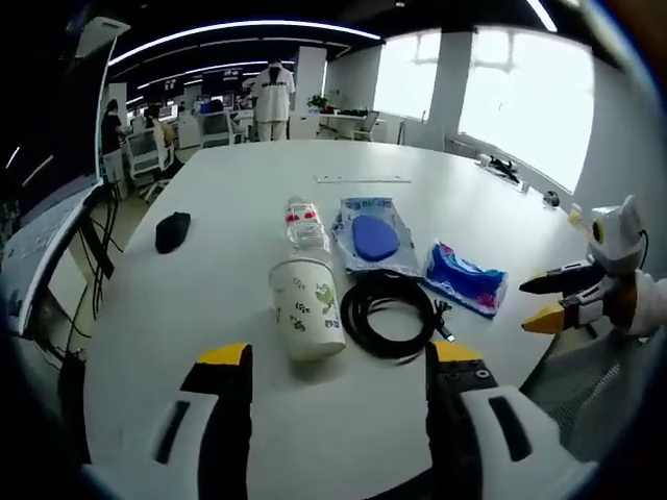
(1) whether the point at column 181, row 147 is farther from the viewer than the point at column 498, row 301
True or false?
Solution: true
(2) I need to know which of the point at column 177, row 222 and the point at column 368, row 83 is farther from the camera. Answer in a sentence.
Solution: The point at column 368, row 83 is farther.
(3) Which of the point at column 214, row 315 or the point at column 191, row 221 is the shorter distance from the camera? Answer in a sentence.
Solution: The point at column 214, row 315 is nearer.
(4) Distance of the point at column 517, row 333 from the lens in metres? No need to be exact. Answer in a sentence.
Solution: It's roughly 0.22 m from the lens.
(5) How far from the point at column 498, row 301 is the point at column 177, row 222 in metres? No need to be exact. Tell me briefly.
Solution: approx 0.53 m
(6) how far apart the point at column 368, row 83 and the point at column 181, row 147
Report lengths in metres. No need to be exact. Tell me briefly.
Solution: Roughly 4.42 m in a straight line.
